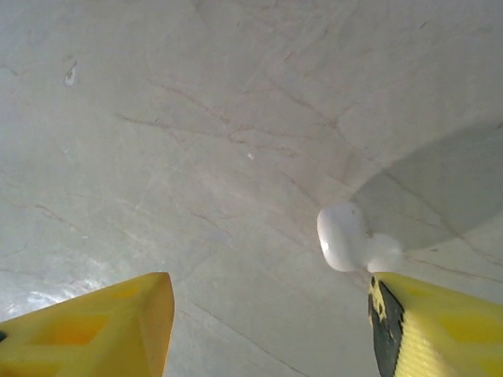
Report the distance the loose earbud at pixel (342, 237) lies ahead of the fingertips along the gripper's heading. [cm] Roughly is fine. Answer in a sentence.

The approach depth from the fingertips to the loose earbud at pixel (342, 237) is about 3 cm.

Is the loose earbud at pixel (342, 237) leftwards compared to the claw?

No

